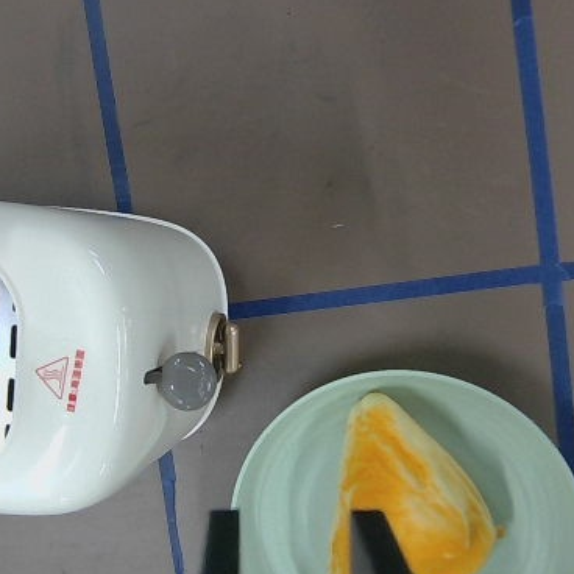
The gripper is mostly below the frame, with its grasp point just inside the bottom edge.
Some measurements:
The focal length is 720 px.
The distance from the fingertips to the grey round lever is 13.7 centimeters.
